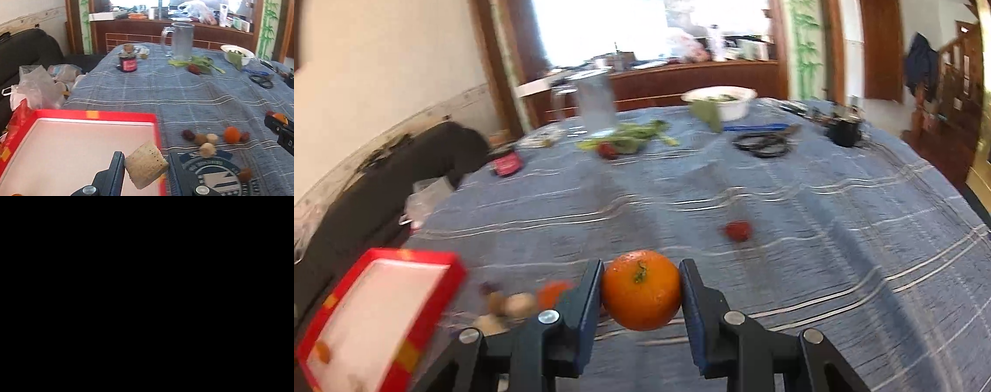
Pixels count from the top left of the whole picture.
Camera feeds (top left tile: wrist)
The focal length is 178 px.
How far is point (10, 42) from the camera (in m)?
0.83
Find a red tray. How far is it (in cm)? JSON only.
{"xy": [102, 114], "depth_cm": 33.6}
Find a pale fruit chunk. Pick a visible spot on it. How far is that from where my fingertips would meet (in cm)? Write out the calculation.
Where the fingertips would meet: pixel (145, 157), depth ~ 13.1 cm
Pale fruit chunk: pixel (146, 168), depth ~ 11.1 cm
Ahead = object depth - fingertip depth = 11.1 - 13.1 = -2.0 cm
Right of the fingertips ~ 0.0 cm
Down from the fingertips ~ 0.3 cm
Total distance = sqrt(ahead**2 + right**2 + down**2) = sqrt((-2.0)**2 + 0.0**2 + 0.3**2) = 2.0 cm
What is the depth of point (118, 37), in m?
1.22
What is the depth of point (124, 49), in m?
0.52
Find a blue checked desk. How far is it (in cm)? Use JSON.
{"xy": [205, 94], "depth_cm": 44.4}
